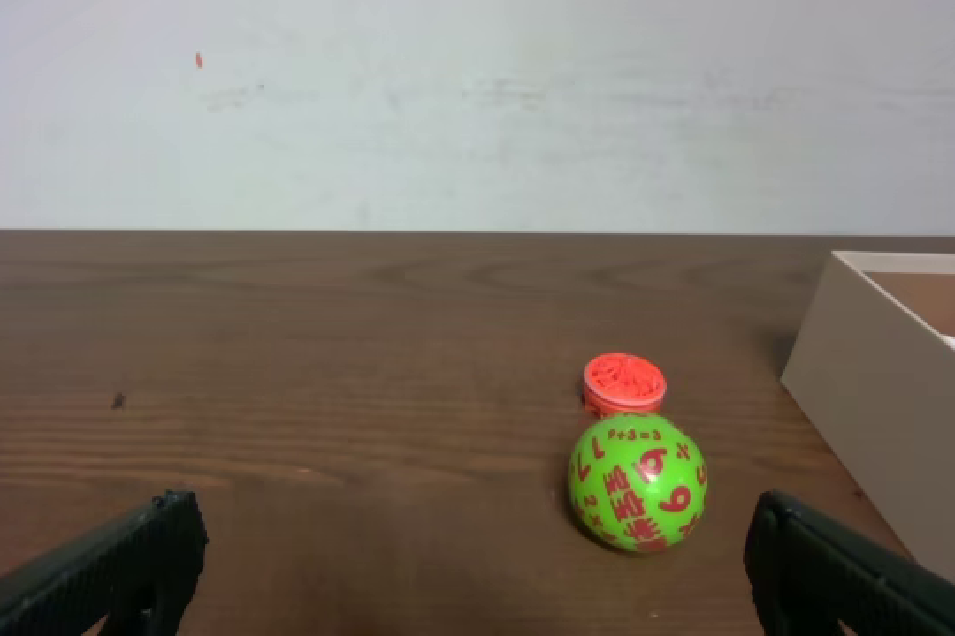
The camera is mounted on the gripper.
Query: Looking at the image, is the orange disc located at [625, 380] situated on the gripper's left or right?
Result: From the hand's current position, the orange disc located at [625, 380] is to the right.
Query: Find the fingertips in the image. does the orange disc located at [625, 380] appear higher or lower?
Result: The orange disc located at [625, 380] is higher in the image.
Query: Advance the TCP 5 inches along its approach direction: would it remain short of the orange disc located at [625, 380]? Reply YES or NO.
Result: YES
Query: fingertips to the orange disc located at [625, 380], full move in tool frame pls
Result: Measured from the fingertips in the gripper's frame, the orange disc located at [625, 380] lies 4.0 inches right, 4.9 inches down and 9.5 inches forward.
